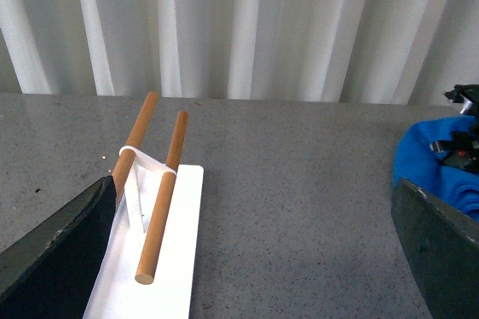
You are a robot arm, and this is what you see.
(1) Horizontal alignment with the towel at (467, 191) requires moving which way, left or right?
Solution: right
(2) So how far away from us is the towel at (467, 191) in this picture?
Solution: 43 centimeters
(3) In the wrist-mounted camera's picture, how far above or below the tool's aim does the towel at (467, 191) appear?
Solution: 22 centimeters down
